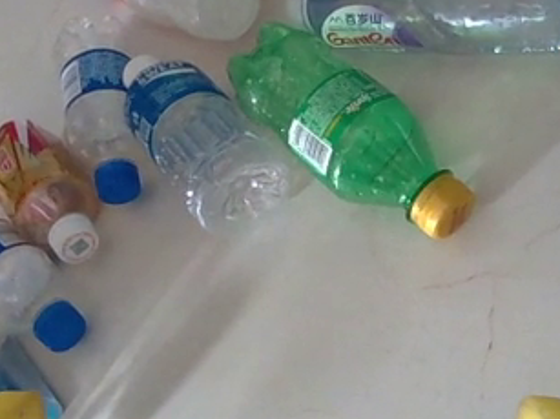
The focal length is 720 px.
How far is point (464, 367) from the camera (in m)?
0.333
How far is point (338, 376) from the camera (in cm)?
36.7
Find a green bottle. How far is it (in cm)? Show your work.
Position in the image: (352, 132)
Endpoints: (317, 174), (390, 93)
Size in the image = sqrt((390 - 317)**2 + (174 - 93)**2) = 109 px
True size ~ 5.6 cm
Depth = focal length * true size / size in the image = 720 * 5.6 / 109 = 37.0 cm
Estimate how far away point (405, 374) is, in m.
0.347
